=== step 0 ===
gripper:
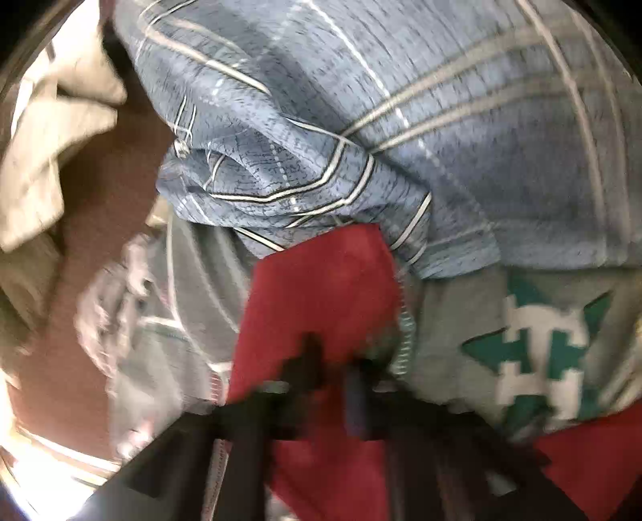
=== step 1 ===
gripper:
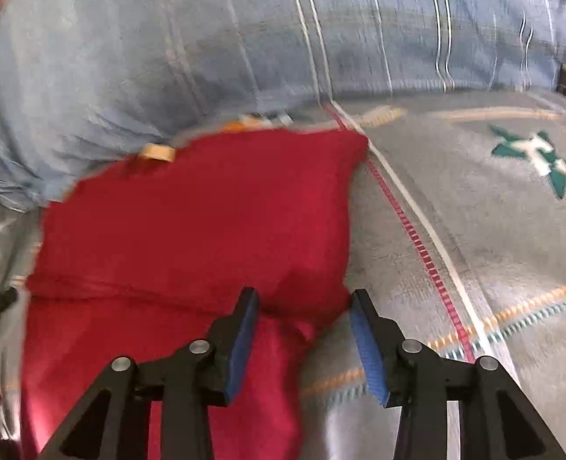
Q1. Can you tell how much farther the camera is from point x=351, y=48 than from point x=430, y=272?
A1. 10.5 centimetres

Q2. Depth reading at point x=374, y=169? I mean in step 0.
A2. 8.8 centimetres

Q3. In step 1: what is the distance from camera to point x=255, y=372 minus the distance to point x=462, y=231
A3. -2.1 centimetres

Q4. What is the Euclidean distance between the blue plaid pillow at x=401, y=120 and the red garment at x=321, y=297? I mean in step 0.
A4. 7.5 centimetres

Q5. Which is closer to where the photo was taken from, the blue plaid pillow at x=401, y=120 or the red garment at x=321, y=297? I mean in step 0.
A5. the blue plaid pillow

